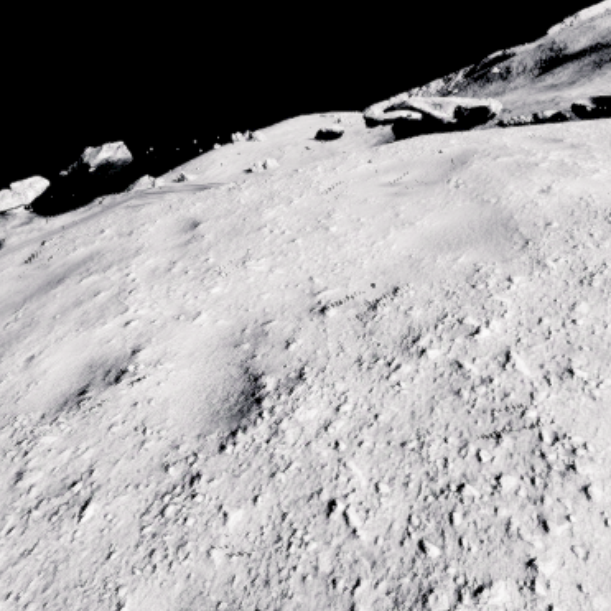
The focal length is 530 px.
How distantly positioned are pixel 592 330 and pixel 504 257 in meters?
0.94

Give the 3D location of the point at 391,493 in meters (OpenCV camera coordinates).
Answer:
(0.35, 0.74, 2.28)

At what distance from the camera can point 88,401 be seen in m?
3.39

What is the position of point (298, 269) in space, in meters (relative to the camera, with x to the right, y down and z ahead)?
(-0.05, -0.31, 4.25)

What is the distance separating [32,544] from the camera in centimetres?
260

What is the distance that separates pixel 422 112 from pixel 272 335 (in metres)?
6.17

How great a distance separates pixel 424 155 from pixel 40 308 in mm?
4234

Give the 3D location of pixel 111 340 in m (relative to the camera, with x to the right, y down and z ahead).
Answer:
(-1.40, 0.22, 3.94)

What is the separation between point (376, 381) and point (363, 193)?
2.91 metres

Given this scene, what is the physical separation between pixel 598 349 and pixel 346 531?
4.73 ft

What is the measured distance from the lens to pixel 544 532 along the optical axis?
1.95 m

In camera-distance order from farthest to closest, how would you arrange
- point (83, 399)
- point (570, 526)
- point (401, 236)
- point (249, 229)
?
point (249, 229)
point (401, 236)
point (83, 399)
point (570, 526)

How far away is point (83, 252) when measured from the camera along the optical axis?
218 inches

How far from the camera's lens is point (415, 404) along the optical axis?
2.65m

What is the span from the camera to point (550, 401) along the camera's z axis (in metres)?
2.39

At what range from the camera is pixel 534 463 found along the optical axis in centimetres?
217

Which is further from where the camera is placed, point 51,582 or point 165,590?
point 51,582

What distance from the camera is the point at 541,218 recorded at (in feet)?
12.4

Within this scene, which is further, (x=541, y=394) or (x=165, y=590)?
(x=541, y=394)

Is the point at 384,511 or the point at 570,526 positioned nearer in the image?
the point at 570,526

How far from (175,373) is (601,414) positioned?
7.77 ft

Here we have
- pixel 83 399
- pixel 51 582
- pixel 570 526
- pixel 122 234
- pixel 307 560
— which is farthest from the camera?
pixel 122 234

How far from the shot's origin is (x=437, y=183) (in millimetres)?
5006
